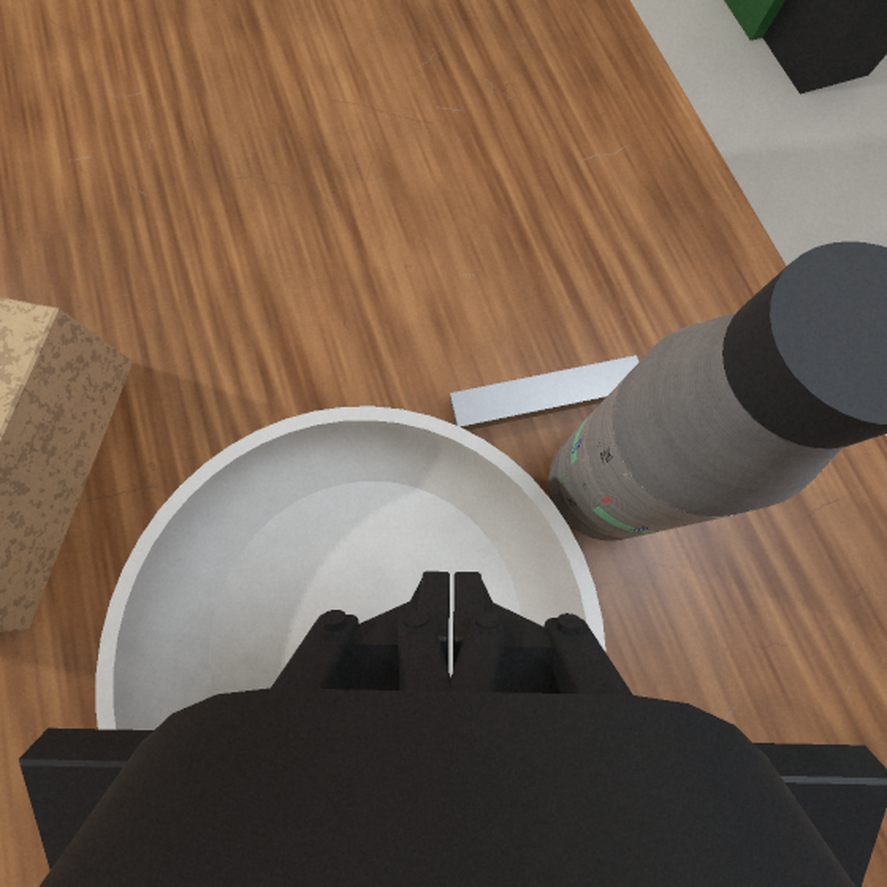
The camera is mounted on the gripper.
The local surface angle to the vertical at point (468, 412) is 90 degrees.
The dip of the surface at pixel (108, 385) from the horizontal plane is 90 degrees.
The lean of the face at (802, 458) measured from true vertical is 20 degrees.
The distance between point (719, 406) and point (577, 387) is 10.6 cm.
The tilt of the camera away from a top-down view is 15 degrees.
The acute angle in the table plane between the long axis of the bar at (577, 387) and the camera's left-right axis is 12 degrees.
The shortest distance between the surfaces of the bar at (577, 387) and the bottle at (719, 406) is 1.0 cm.
